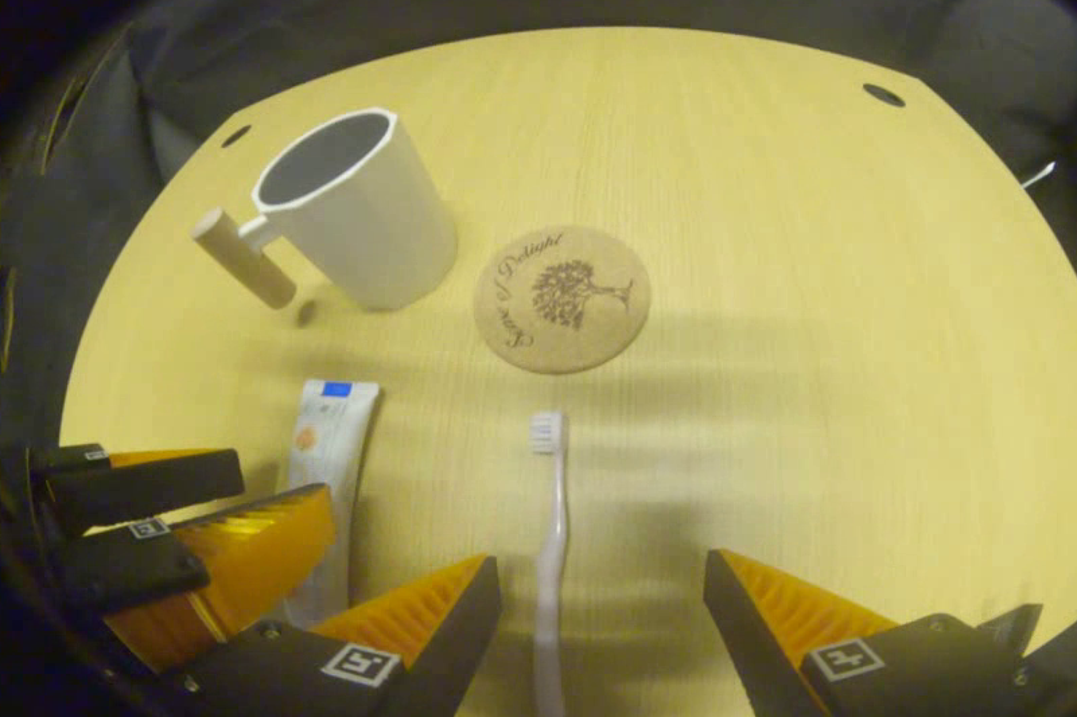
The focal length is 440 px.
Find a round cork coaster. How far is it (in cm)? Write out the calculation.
Pixel: (566, 285)
Opposite edges: (474, 299), (649, 299)
Size in pixels = 649 - 474 = 175 px
Physical size ~ 10.1 cm
Depth = focal length * physical size / size in pixels = 440 * 10.1 / 175 = 25.4 cm
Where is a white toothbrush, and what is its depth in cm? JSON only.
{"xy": [547, 420], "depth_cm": 22.3}
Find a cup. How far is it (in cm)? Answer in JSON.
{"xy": [343, 195], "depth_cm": 15.3}
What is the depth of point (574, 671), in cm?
18.5
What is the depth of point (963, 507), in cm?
18.3
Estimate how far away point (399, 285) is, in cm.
23.5
